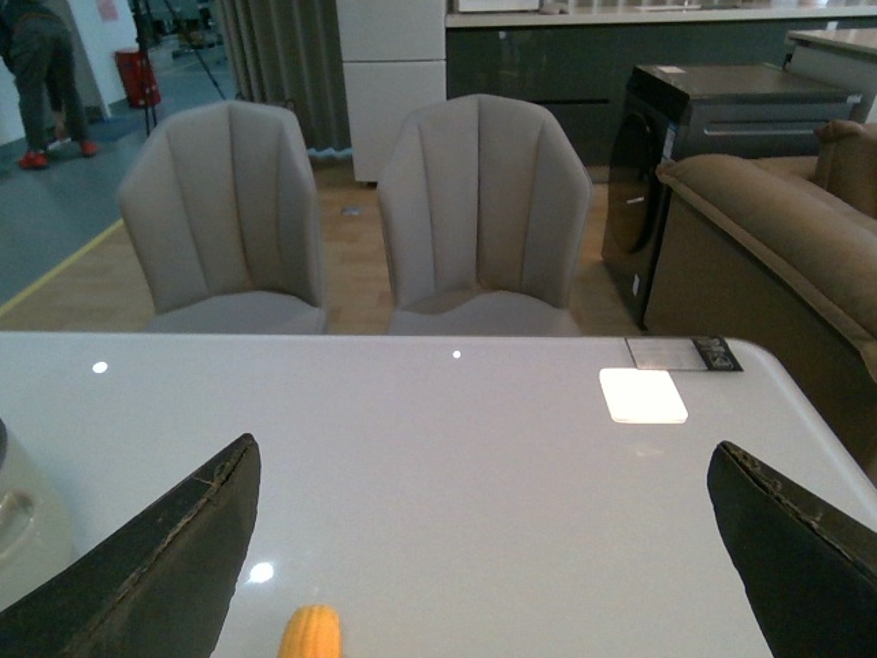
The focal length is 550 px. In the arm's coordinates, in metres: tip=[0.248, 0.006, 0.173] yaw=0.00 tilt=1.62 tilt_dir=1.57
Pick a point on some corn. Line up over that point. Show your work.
Corn: pixel (311, 635)
Spot straight below the gripper: below the image
Gap right in the image ≈ -0.104 m
Gap up in the image ≈ 0.155 m
Image right, in the arm's axes = (cos(yaw), sin(yaw)) = (cos(0.00), sin(0.00)) = (1.000, 0.000)
Image up, in the arm's axes = (-sin(yaw), cos(yaw)) = (0.000, 1.000)
Move = gap right · image right + gap up · image up = -0.104 · (1.000, 0.000) + 0.155 · (0.000, 1.000) = (-0.104, 0.155) m
New position = tip + move = (0.248, 0.006) + (-0.104, 0.155) = (0.144, 0.161) m
Distance to move = √((-0.104)² + 0.155²) = 0.187 m
Lined up to begin with (within 0.02 m)? 0.187 ≥ 0.02, so no
